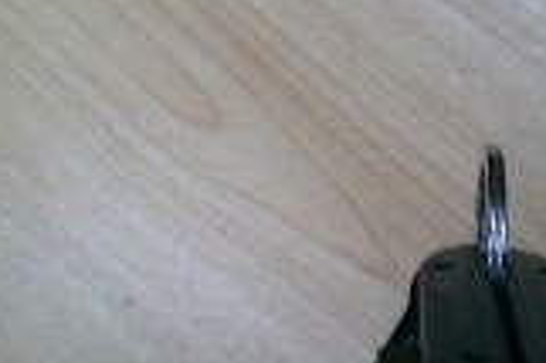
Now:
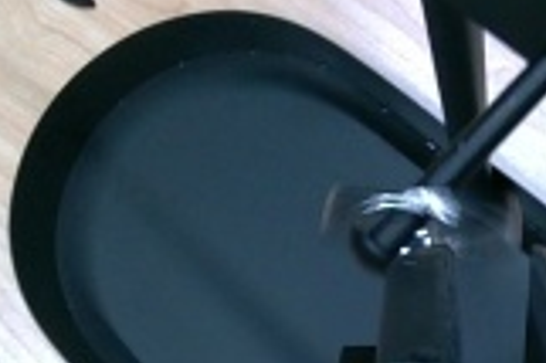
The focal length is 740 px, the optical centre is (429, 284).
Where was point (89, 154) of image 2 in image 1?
out of view
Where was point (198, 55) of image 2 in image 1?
out of view
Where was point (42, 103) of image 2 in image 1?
out of view
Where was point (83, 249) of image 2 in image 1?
out of view
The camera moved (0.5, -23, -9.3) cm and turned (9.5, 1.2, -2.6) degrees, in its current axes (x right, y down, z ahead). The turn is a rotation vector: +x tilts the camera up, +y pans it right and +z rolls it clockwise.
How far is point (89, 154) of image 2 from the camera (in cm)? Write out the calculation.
Match in image 1: out of view, so can't triangulate
Estimated depth ≈ 30.4 cm
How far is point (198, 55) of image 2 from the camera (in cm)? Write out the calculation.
Match in image 1: out of view, so can't triangulate
Estimated depth ≈ 30.1 cm
